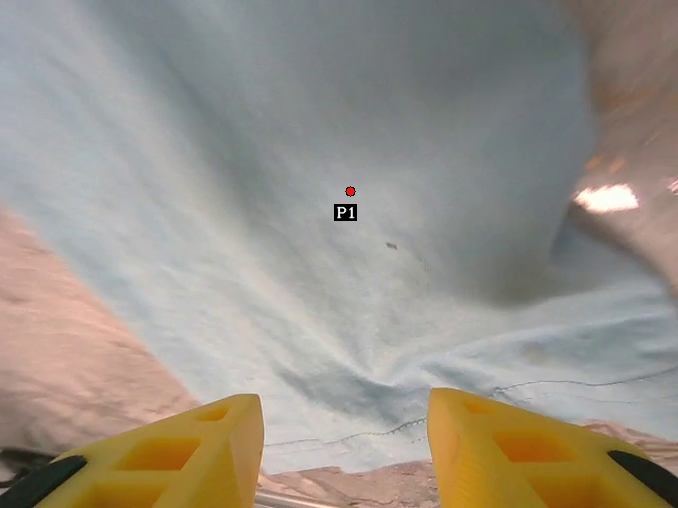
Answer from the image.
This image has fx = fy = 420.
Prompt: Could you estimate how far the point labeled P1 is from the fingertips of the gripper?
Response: About 6.5 cm from the point labeled P1.

